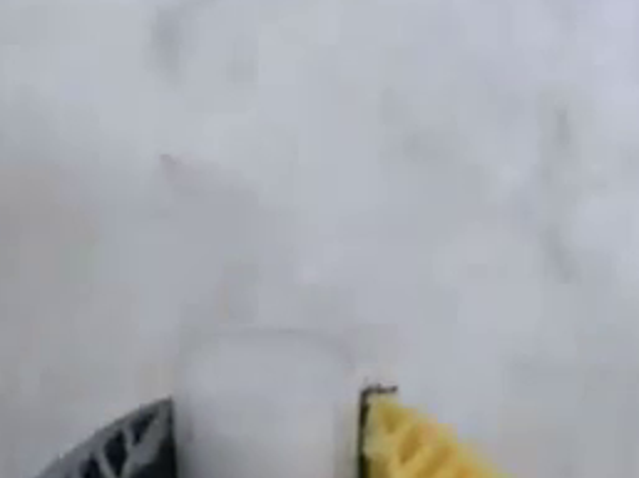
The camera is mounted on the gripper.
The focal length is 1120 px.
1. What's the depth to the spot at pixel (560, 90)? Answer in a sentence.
The camera is separated from the spot at pixel (560, 90) by 0.174 m.
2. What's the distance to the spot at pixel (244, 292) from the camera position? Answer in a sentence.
The range from the camera to the spot at pixel (244, 292) is 0.166 m.
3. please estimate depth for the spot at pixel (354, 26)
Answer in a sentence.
From the lens, the spot at pixel (354, 26) is about 0.165 m away.
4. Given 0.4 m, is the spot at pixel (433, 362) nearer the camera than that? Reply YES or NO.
YES
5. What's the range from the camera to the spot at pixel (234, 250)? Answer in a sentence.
The camera sees the spot at pixel (234, 250) at a depth of 0.165 m.
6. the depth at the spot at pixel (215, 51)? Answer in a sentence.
The range from the camera to the spot at pixel (215, 51) is 0.161 m.
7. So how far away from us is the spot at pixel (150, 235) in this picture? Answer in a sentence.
The image puts the spot at pixel (150, 235) at a depth of 0.162 m.
